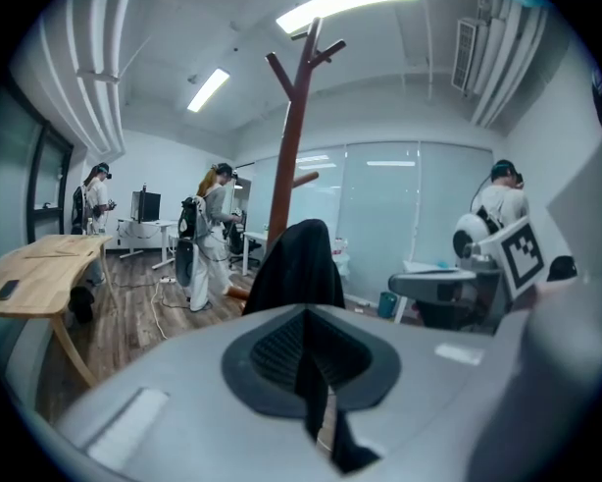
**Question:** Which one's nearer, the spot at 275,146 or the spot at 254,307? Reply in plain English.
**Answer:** Closer: the spot at 254,307

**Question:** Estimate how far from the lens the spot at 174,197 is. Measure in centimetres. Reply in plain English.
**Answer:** Around 279 cm.

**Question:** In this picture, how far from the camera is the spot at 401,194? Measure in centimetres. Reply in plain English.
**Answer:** Maybe 176 cm.

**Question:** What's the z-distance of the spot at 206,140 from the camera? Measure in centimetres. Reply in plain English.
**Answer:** Its depth is about 306 cm.

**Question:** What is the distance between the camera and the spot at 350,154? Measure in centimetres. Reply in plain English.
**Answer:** Close to 211 cm.

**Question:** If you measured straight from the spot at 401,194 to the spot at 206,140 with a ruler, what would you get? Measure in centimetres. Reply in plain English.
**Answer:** roughly 460 cm

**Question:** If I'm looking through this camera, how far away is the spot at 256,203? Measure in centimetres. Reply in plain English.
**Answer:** Depth: 336 cm.

